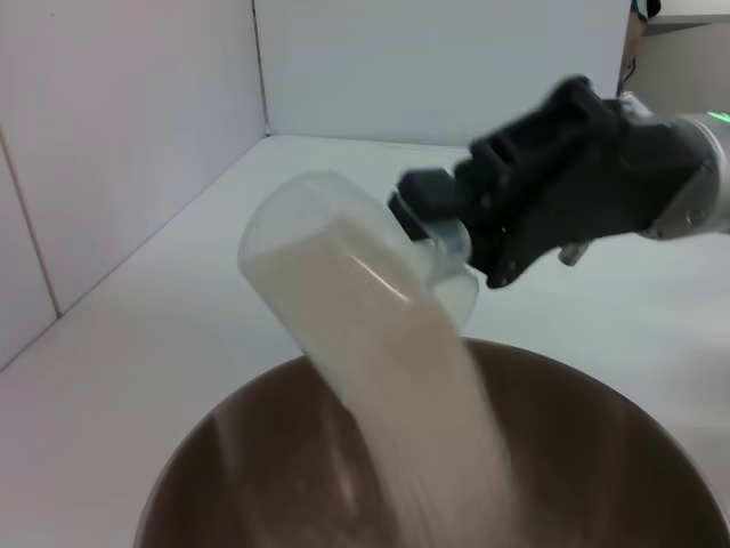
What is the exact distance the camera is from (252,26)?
31.01 inches

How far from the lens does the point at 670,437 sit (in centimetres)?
30.1

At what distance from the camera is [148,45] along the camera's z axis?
60.3 centimetres

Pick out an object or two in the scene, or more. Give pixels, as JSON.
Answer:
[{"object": "rice stream", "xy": [428, 434]}, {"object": "tilted cup", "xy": [331, 246]}]

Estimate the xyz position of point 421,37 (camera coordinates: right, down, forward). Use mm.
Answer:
(69, -259, 754)

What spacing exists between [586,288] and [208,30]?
44.1cm

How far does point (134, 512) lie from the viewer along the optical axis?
38.1 centimetres

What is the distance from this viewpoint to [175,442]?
423 millimetres

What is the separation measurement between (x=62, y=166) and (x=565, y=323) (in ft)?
1.270

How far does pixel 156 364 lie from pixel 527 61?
0.498 metres

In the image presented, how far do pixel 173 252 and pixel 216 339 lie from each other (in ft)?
0.466

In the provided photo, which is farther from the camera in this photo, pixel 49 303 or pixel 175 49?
pixel 175 49

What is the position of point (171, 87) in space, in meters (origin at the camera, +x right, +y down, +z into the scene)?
(-0.171, -0.175, 0.644)

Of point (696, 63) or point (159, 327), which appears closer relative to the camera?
point (159, 327)

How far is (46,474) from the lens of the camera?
16.03 inches

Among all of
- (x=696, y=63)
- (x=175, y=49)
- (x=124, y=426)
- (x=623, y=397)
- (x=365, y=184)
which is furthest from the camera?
(x=696, y=63)

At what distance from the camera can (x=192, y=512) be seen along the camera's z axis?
296 mm

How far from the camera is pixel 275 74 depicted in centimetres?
82.1
